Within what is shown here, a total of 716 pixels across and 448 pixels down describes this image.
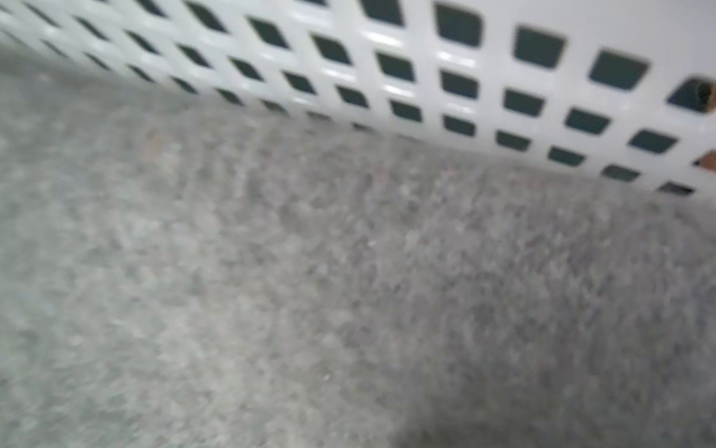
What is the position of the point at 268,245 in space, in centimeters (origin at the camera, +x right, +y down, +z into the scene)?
(-1.8, 0.5, 10.0)

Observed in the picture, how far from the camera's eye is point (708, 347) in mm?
73

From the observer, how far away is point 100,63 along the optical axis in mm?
110

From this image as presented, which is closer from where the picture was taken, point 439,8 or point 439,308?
point 439,8

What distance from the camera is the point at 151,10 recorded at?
0.09 meters

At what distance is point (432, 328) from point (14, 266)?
98mm

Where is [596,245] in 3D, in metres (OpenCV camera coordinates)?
(0.046, 0.004, 0.079)

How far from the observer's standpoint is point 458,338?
0.284ft

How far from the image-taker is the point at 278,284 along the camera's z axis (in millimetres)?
100

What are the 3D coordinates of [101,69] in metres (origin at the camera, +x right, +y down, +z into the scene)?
(-0.054, -0.031, 0.112)

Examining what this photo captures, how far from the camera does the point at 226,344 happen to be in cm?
10.5

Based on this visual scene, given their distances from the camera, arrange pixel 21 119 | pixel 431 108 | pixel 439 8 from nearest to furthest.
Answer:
1. pixel 439 8
2. pixel 431 108
3. pixel 21 119

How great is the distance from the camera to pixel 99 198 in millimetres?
113

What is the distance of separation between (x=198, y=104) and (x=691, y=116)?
9.6cm

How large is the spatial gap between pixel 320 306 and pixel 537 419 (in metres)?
0.05

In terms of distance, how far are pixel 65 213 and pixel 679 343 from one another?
13.5 cm

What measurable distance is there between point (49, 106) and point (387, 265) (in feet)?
0.28

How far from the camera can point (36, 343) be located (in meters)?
0.12

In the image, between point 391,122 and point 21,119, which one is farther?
point 21,119

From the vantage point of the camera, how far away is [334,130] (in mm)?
101

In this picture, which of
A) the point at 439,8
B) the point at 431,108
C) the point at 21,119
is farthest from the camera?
the point at 21,119

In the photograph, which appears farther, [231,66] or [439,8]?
[231,66]
